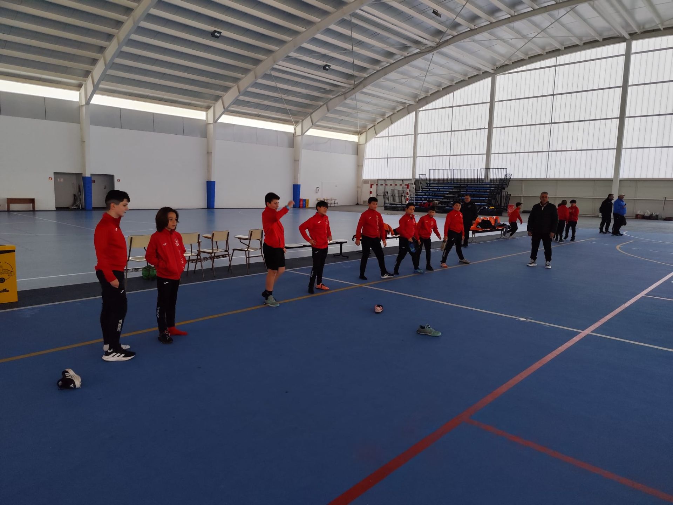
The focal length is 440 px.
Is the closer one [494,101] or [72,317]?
[72,317]

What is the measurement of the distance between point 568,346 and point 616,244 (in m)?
13.4

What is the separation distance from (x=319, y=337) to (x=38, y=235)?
44.0ft

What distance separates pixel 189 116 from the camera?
3159 cm

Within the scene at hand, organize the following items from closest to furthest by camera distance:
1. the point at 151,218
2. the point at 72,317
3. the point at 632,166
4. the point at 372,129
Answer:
the point at 72,317, the point at 151,218, the point at 632,166, the point at 372,129

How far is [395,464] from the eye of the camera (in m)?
3.16

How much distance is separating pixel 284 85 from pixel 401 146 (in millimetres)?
14358

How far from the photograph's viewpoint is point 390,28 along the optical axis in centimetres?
2616

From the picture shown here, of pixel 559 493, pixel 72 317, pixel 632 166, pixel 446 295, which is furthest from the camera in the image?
pixel 632 166

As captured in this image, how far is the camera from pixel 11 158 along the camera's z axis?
24562 mm

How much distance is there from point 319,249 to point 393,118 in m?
35.4

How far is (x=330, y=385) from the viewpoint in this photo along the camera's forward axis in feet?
14.3

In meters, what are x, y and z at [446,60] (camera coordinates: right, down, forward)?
(7.97, -13.99, 31.73)

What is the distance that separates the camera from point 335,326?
6250 millimetres

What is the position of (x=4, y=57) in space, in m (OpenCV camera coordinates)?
(-17.26, -10.12, 22.64)

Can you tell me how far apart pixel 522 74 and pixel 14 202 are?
35.6m

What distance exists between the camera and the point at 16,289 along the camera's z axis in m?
6.95

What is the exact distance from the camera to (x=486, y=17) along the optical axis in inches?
986

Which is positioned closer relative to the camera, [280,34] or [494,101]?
[280,34]

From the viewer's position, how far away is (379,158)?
43.4 meters

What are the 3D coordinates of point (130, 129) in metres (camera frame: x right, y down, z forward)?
(-13.62, -8.09, 28.80)

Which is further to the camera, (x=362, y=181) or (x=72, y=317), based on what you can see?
(x=362, y=181)

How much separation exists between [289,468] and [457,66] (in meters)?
35.5
